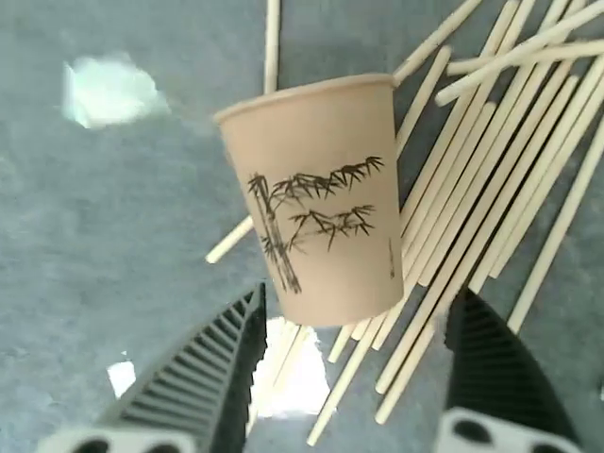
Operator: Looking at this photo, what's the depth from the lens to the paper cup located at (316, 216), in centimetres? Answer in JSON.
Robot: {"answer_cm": 13.4}
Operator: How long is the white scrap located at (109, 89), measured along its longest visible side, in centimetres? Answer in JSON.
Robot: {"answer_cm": 4.0}
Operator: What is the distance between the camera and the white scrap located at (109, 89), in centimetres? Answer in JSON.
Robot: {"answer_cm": 18.3}
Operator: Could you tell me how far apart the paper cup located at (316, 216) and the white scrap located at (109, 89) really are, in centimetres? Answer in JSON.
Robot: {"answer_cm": 11.2}
